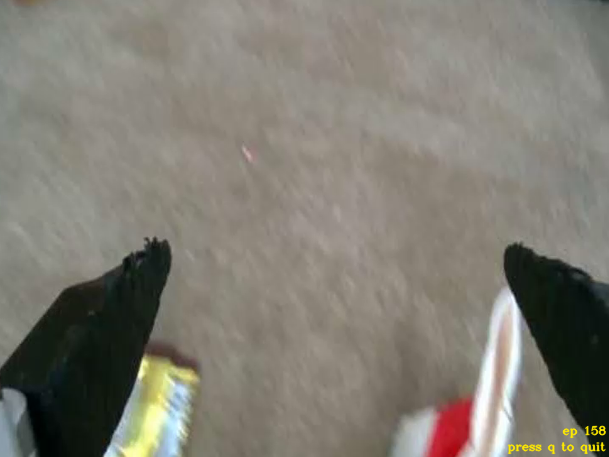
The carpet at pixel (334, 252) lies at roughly 13.1 inches from the camera.
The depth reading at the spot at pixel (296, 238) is 13.2 inches.
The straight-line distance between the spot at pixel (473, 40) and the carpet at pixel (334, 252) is 13.9 inches.
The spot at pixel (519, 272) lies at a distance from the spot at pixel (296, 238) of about 9.1 inches.
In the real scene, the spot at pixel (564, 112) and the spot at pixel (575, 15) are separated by 8.8 inches, point to point.
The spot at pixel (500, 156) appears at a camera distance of 17.0 inches.
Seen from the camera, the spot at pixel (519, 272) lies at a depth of 4.5 inches.
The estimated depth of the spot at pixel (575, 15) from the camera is 25.0 inches.
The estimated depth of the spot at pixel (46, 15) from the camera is 17.1 inches.
